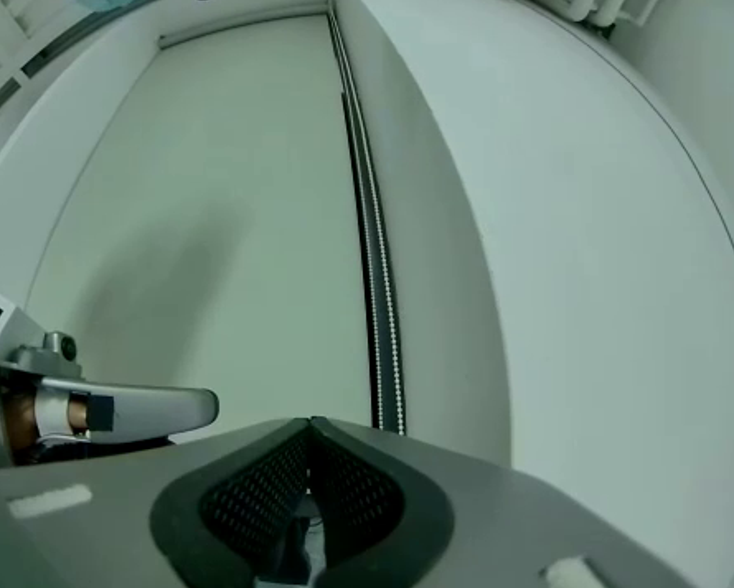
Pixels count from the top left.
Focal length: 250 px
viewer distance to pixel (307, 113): 0.487 m.
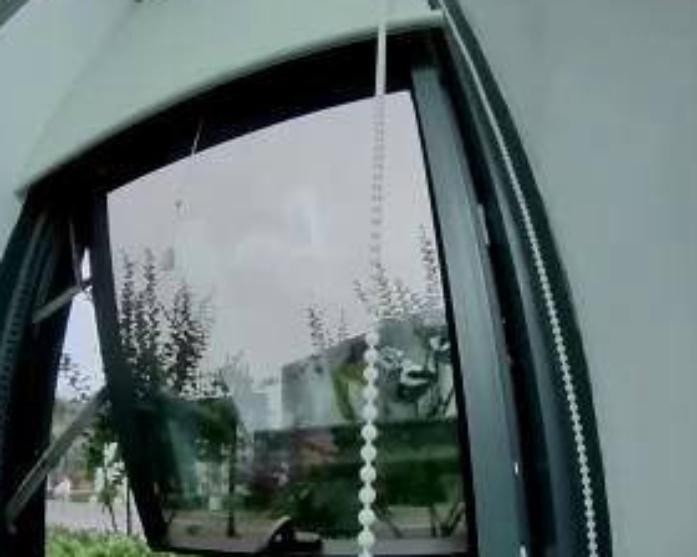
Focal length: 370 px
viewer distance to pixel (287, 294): 0.602 m.
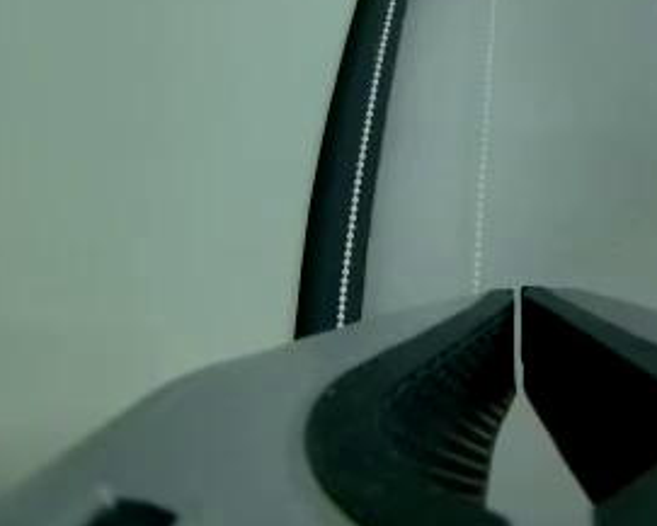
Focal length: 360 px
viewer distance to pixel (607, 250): 0.195 m.
